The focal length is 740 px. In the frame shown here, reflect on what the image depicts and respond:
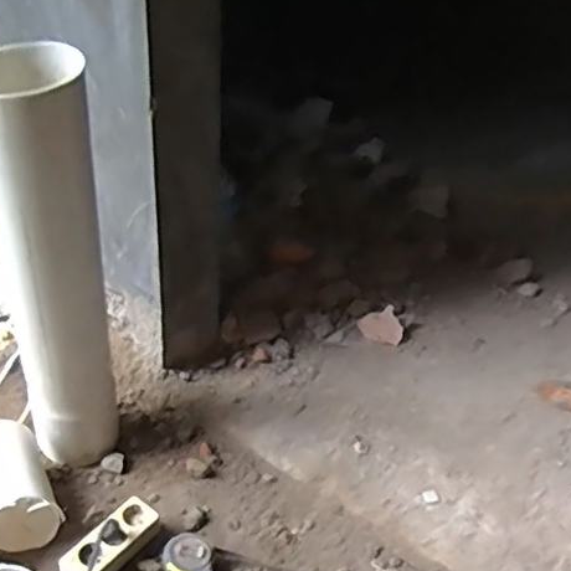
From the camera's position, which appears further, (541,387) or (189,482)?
(541,387)

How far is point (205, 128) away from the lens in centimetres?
123.4

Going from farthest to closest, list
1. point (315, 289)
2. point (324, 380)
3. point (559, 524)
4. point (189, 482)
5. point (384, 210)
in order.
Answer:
point (384, 210)
point (315, 289)
point (324, 380)
point (189, 482)
point (559, 524)

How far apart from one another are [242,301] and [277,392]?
9.31 inches

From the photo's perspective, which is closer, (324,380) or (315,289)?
(324,380)

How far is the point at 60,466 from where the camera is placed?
1204 millimetres

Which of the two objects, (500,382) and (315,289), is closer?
(500,382)

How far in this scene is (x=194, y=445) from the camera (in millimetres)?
1272

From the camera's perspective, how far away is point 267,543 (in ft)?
3.632

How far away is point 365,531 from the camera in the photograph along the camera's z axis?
109.4 centimetres

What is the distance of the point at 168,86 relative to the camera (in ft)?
3.696

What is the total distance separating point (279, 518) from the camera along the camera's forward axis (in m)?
1.145

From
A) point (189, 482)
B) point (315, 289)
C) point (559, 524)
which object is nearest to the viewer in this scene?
point (559, 524)

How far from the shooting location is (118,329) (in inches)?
55.14

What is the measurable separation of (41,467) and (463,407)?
0.729m

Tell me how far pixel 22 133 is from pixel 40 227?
0.512 feet

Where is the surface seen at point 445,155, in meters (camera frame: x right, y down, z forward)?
(0.519, -0.422, 2.668)

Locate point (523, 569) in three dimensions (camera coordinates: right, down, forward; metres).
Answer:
(0.313, 0.378, 1.002)

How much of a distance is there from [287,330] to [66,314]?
1.658 ft

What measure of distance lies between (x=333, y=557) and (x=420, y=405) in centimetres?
35.1

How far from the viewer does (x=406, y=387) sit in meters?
1.370

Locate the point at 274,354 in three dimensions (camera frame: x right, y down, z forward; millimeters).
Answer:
(-22, 131, 1403)

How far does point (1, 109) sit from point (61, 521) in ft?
1.974
